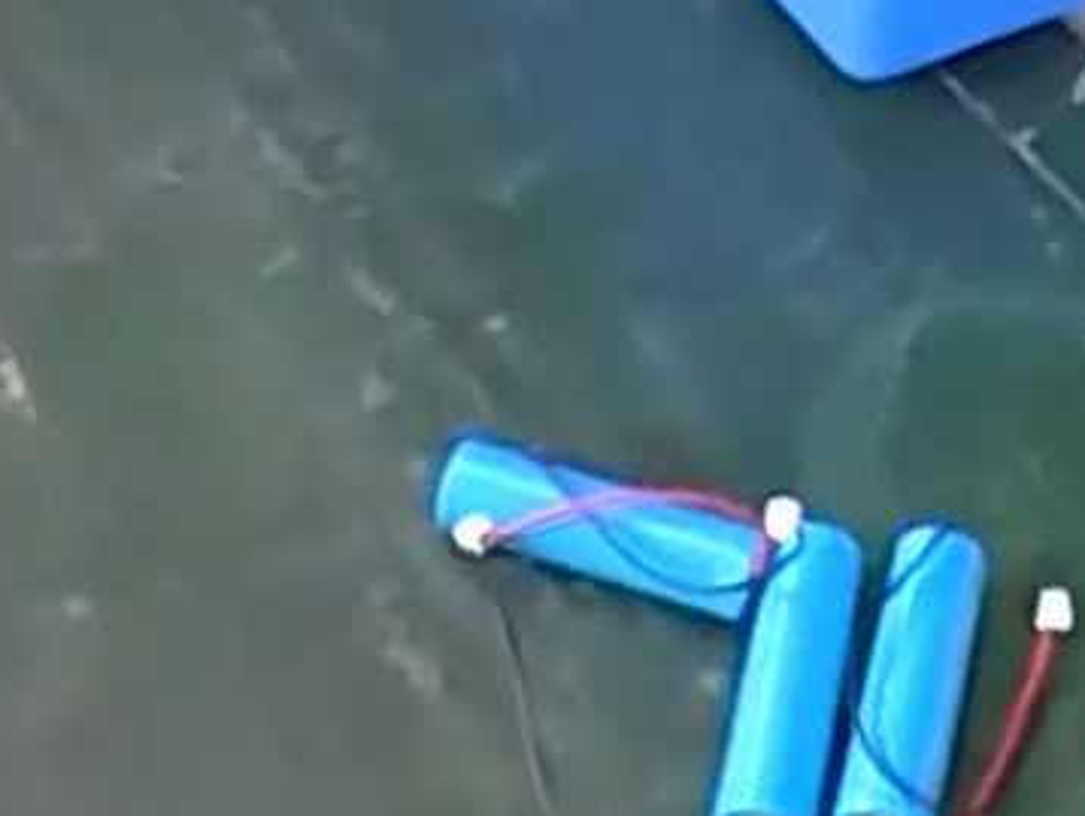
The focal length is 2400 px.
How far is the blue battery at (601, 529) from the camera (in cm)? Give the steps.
Endpoints: (436, 484), (761, 573)
Real size ~ 5.0 cm
Size in pixels = sqrt((761 - 436)**2 + (573 - 484)**2) = 337 px
Distance = focal length * real size / size in pixels = 2400 * 5.0 / 337 = 35.6 cm
